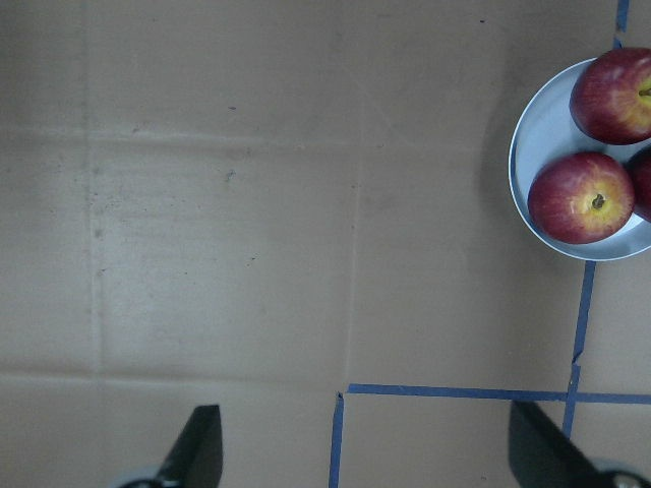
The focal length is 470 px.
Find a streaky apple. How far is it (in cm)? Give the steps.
Location: (582, 197)
Endpoints: (569, 154), (591, 242)
Span in the image = √((591 − 569)² + (242 − 154)²) = 91 px
Physical span ≈ 7.7 cm
Distance from the camera = focal length × physical span / span in the image = 470 × 7.7 / 91 = 39.8 cm
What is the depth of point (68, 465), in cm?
48.5
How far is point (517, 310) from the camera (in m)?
0.467
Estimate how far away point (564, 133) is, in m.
0.436
